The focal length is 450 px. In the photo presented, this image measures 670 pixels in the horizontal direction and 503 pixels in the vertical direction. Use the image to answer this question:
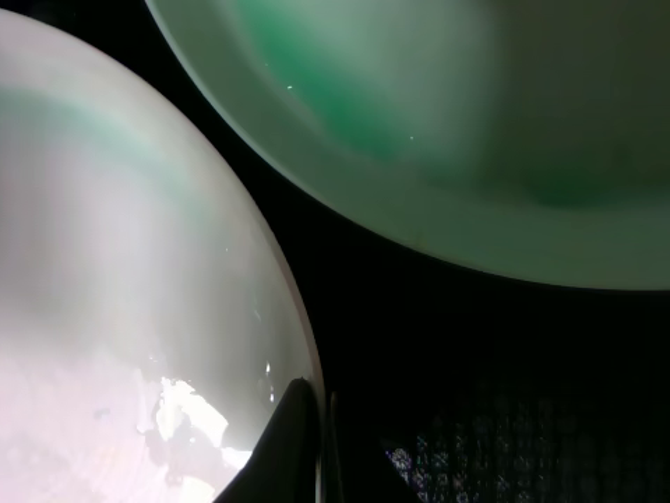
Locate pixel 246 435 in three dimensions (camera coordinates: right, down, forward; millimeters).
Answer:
(-21, 44, 106)

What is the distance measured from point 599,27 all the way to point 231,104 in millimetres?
74

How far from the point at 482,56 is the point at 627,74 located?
0.092 feet

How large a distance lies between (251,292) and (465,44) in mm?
70

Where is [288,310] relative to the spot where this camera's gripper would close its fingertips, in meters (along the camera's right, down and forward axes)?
(-0.005, -0.021, 0.005)

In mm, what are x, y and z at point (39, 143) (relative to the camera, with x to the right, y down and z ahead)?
(-71, -26, 105)

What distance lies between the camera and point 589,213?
0.092 metres

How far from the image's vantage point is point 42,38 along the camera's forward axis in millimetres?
100

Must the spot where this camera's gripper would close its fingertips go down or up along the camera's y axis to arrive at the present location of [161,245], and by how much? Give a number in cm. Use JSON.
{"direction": "up", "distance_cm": 3.6}

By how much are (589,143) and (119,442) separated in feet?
0.420

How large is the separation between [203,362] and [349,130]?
6.3cm

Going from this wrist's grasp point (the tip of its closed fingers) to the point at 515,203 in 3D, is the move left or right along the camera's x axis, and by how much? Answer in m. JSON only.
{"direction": "right", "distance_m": 0.042}

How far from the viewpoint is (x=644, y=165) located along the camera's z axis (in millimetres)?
92

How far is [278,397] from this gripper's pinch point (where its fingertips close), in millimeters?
12

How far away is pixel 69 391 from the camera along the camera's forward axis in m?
0.111

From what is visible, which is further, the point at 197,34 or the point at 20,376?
the point at 20,376

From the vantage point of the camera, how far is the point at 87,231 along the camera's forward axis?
0.348 feet

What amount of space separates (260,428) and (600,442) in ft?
0.255

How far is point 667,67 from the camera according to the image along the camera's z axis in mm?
91

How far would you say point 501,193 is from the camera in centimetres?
9.5

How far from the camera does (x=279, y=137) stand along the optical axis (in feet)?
0.303

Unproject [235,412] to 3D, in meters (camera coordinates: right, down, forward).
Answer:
(-0.024, 0.038, 0.106)

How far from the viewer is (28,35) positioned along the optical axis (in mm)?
100
